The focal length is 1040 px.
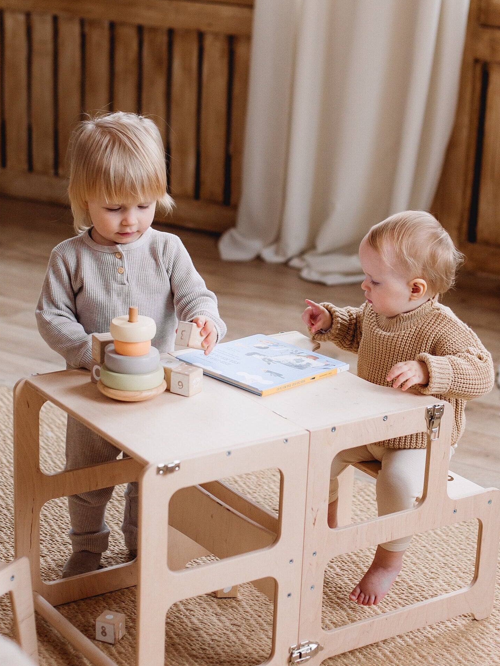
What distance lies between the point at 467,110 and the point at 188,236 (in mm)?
1028

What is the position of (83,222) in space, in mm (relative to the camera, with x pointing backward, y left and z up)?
(-1557, 248, 165)

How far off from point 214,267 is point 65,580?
173 centimetres

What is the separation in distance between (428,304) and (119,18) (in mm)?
2308

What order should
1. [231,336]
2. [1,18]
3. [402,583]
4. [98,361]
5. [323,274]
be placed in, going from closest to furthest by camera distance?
1. [98,361]
2. [402,583]
3. [231,336]
4. [323,274]
5. [1,18]

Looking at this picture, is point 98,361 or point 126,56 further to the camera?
point 126,56

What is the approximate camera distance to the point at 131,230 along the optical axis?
150 centimetres

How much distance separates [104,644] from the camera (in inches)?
57.8

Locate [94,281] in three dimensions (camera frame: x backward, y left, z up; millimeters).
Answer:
(-1514, 225, 75)

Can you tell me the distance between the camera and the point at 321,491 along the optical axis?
1318 millimetres

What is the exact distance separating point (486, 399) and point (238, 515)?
104cm

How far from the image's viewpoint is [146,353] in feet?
4.34

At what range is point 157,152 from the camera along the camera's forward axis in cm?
150

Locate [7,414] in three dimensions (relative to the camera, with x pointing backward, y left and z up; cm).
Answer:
(-217, 50, -17)

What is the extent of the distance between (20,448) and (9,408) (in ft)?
2.52

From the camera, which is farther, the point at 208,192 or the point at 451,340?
the point at 208,192

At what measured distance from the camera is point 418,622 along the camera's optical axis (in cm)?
151

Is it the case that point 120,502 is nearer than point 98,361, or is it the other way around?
point 98,361

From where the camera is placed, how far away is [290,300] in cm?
289

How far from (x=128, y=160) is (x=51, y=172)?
246cm

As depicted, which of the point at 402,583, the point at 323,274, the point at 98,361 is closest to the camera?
the point at 98,361

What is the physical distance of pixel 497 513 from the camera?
5.00 feet

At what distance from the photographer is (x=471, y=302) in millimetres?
2932
